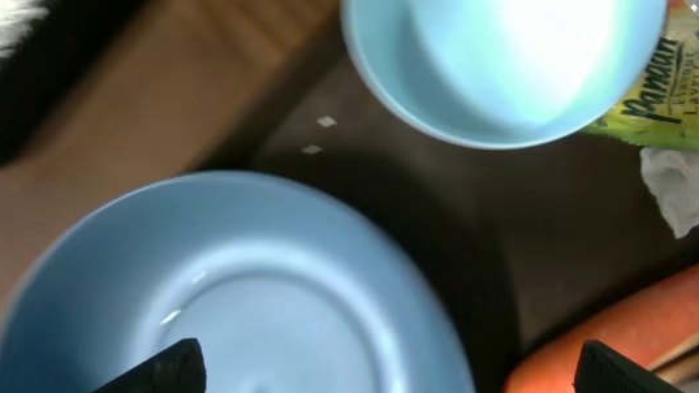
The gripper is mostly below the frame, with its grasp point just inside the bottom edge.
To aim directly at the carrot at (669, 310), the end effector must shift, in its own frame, down.
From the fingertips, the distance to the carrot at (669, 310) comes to 138 mm.
